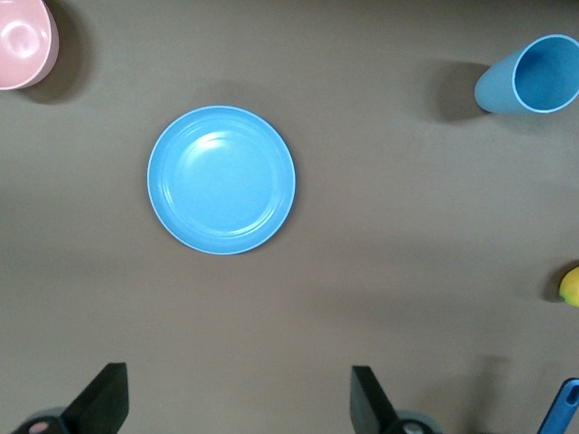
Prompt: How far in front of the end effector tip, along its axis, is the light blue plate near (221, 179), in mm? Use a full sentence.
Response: Projected onto the approach axis, the distance from the fingertips to the light blue plate near (221, 179) comes to 371 millimeters.

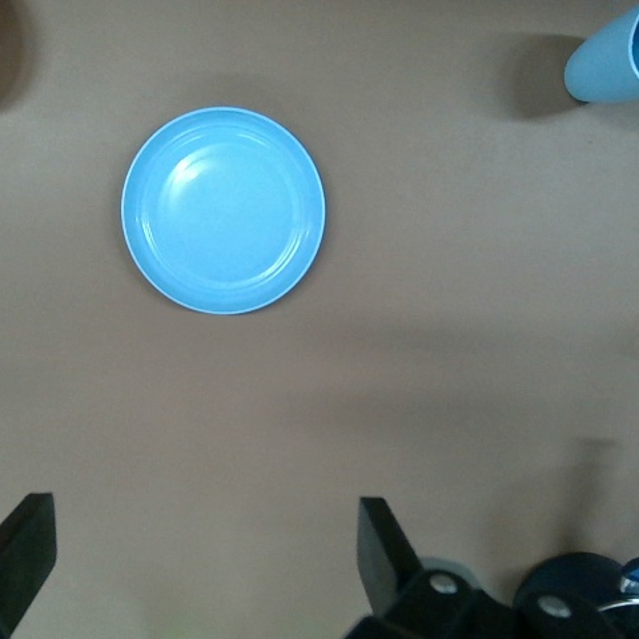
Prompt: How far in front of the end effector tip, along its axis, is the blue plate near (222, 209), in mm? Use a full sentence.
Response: Projected onto the approach axis, the distance from the fingertips to the blue plate near (222, 209) comes to 368 millimeters.

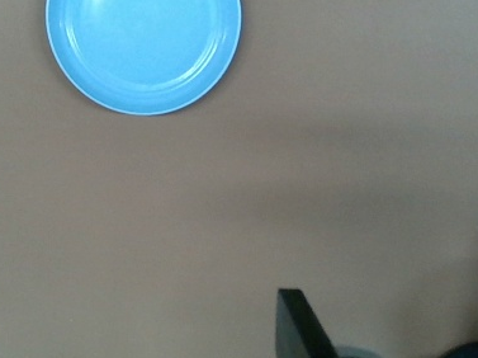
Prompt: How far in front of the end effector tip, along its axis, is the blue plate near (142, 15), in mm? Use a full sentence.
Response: Projected onto the approach axis, the distance from the fingertips to the blue plate near (142, 15) comes to 365 millimeters.

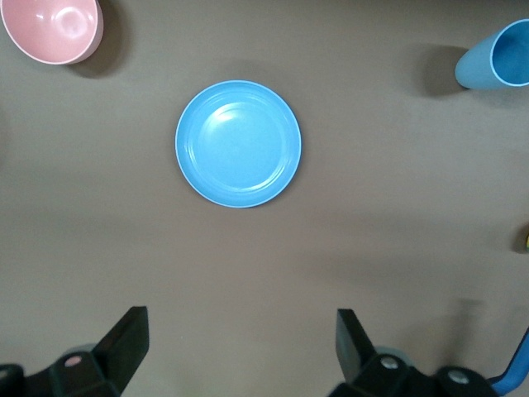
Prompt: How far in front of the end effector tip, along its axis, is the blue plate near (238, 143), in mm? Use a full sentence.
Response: Projected onto the approach axis, the distance from the fingertips to the blue plate near (238, 143) comes to 368 millimeters.

